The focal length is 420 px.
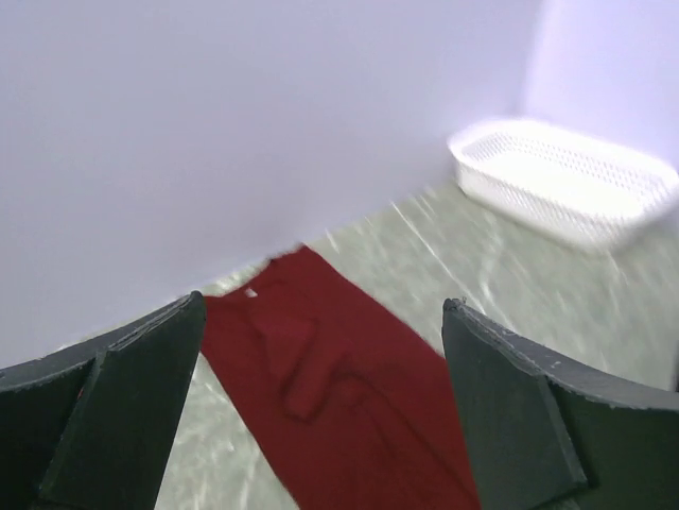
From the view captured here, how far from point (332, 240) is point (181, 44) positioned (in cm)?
37.7

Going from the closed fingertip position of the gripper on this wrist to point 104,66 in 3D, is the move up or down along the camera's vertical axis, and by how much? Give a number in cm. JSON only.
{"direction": "up", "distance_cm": 22.8}

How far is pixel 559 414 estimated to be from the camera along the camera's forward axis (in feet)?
0.230

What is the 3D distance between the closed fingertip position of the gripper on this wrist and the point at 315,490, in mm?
337

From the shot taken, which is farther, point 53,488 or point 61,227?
point 61,227

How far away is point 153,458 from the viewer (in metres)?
0.110

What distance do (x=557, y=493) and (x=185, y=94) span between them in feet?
1.808

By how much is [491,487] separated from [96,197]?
551 millimetres

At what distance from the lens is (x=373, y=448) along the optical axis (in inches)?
17.20

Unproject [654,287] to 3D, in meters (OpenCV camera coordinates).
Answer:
(0.468, 0.044, 0.607)

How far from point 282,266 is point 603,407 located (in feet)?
2.033

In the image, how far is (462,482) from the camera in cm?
40.7

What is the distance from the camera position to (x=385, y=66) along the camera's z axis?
2.137 feet

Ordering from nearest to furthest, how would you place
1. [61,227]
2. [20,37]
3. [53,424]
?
[53,424] → [20,37] → [61,227]

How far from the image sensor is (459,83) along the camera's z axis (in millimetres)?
757

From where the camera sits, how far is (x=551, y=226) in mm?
690

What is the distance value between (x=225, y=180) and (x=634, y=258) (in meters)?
0.652

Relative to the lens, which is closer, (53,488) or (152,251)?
(53,488)

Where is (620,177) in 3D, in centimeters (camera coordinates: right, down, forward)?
(52.4, -14.8, 76.4)

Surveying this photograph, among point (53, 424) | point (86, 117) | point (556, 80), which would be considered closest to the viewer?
point (53, 424)

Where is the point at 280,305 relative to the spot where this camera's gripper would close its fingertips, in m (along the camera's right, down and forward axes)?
(-0.077, 0.051, 0.453)

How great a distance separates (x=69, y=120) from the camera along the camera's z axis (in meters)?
0.459

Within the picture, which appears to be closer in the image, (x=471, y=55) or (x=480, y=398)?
(x=480, y=398)

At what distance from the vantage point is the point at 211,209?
2.003 ft

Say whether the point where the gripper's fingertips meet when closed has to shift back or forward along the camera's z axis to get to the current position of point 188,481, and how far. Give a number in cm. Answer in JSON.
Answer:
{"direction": "forward", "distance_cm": 27.8}

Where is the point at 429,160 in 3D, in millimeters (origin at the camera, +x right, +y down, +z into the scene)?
(179, -190, 817)

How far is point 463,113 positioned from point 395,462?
0.646 m
